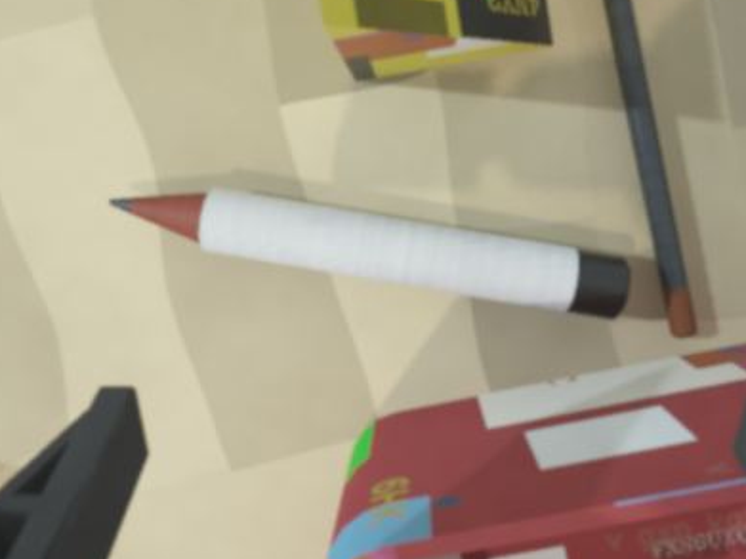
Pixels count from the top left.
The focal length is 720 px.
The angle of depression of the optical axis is 82 degrees.
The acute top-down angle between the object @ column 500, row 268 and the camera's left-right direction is 9 degrees.
